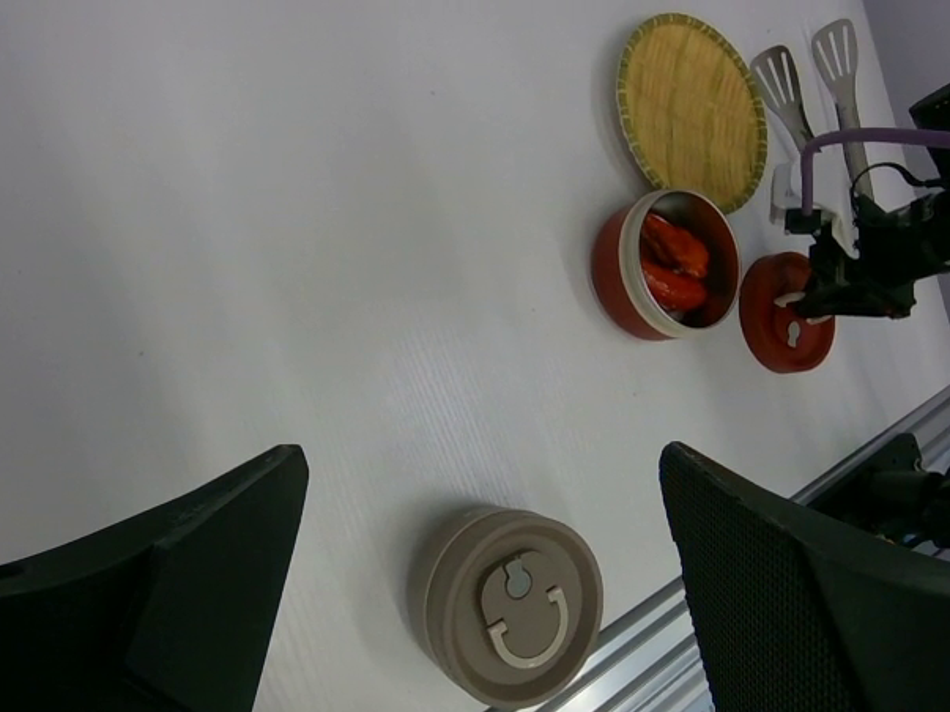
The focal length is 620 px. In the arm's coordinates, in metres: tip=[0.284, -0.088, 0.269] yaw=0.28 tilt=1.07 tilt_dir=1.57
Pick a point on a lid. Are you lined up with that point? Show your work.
Lid: pixel (512, 605)
Spot straight below the gripper: (294, 458)
Gap right in the picture ≈ 0.121 m
Gap up in the picture ≈ -0.087 m
Picture right, in the arm's axes = (cos(yaw), sin(yaw)) = (cos(0.28), sin(0.28)) = (0.961, 0.276)
Picture up, in the arm's axes = (-sin(yaw), cos(yaw)) = (-0.276, 0.961)
Move = gap right × picture right + gap up × picture up = 0.121 × (0.961, 0.276) + (-0.087) × (-0.276, 0.961) = (0.140, -0.050) m
Target = tip + move = (0.284, -0.088) + (0.140, -0.050) = (0.424, -0.138) m
Distance to move = √(0.140² + (-0.050)²) = 0.149 m
Lined up (within 0.02 m)? 0.149 ≥ 0.02, so no
